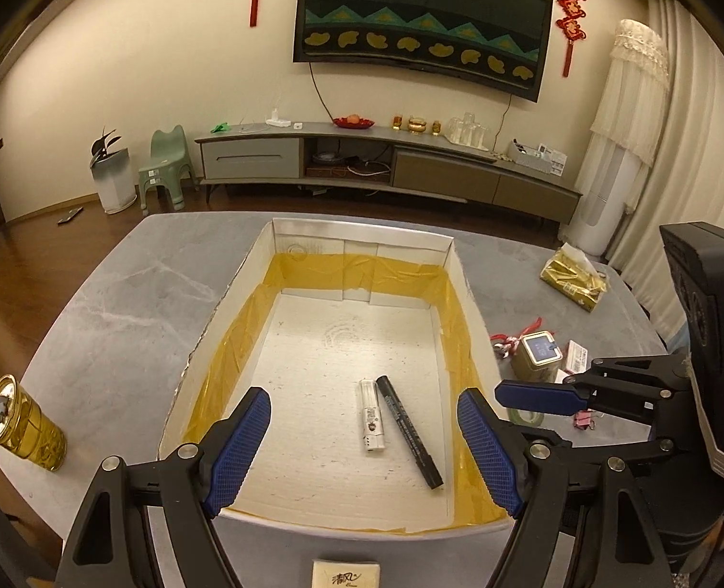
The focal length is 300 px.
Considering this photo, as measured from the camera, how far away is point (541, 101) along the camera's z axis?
1.31 metres

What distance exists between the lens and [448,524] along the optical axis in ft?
0.67

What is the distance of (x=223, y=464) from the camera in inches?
2.70

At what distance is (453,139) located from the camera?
4.833ft

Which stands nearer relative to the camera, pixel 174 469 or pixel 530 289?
pixel 174 469

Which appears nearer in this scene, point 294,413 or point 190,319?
point 294,413

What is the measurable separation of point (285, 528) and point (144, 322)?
38.1 cm

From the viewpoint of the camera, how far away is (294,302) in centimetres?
40.4

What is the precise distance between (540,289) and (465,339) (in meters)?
0.32

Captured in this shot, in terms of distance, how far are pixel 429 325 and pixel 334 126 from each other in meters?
1.50

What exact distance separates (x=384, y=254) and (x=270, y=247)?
13.9cm

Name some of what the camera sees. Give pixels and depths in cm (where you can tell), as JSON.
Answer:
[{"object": "white cardboard box", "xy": [358, 236], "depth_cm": 34.3}, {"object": "grey table", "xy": [99, 312]}, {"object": "black marker", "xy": [409, 431], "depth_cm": 26.6}, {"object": "gold-lidded glass jar", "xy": [26, 423]}, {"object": "small tissue packet", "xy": [344, 583]}]

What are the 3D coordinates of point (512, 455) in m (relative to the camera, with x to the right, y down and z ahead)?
(0.045, 0.047, 0.069)

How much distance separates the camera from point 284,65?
1304 millimetres

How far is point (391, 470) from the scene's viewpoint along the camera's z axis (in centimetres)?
24.5

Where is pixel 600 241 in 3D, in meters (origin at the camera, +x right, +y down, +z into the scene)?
(1.569, -0.377, 1.458)

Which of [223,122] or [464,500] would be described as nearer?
[464,500]

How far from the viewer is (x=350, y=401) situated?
300mm
